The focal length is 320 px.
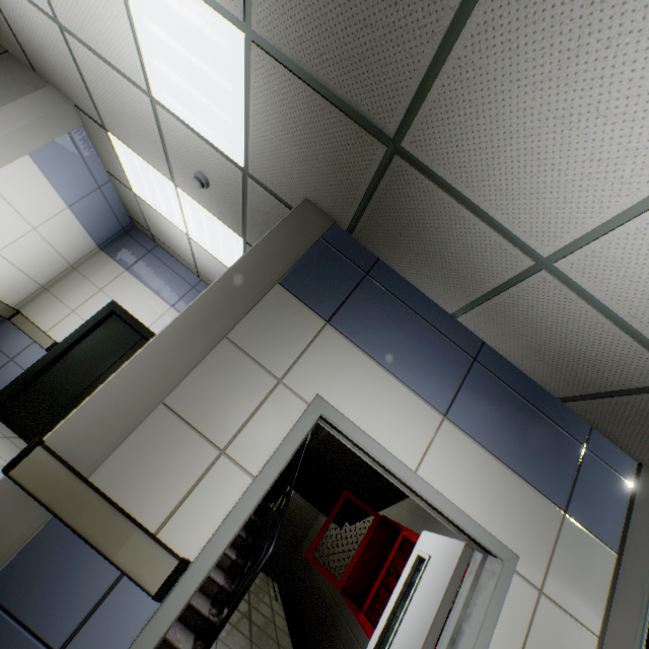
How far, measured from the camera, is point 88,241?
514 cm

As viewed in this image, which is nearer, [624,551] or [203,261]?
[624,551]

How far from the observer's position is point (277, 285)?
218 centimetres

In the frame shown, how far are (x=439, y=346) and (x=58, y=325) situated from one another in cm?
555

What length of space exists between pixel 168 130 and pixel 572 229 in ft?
10.3

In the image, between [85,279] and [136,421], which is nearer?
[136,421]

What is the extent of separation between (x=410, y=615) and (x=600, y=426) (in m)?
1.91

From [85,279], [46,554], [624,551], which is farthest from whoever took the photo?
[85,279]

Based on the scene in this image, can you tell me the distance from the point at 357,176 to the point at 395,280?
786 mm

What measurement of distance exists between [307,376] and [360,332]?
0.48 metres

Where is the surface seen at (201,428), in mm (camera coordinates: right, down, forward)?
(-682, 575, 1796)

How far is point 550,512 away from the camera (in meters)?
2.11

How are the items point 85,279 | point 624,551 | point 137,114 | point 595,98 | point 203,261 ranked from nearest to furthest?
point 595,98 → point 624,551 → point 137,114 → point 203,261 → point 85,279

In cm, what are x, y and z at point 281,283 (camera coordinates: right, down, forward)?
(-29, -28, 219)

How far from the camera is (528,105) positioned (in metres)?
1.26

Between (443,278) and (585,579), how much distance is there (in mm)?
2082

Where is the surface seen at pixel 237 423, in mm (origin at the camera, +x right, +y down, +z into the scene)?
(-494, 563, 1848)

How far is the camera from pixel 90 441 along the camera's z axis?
163 centimetres

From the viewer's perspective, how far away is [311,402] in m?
1.95

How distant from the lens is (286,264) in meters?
2.22

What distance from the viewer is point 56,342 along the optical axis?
4824mm

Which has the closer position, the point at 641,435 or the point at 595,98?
the point at 595,98

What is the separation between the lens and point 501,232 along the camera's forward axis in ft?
5.67
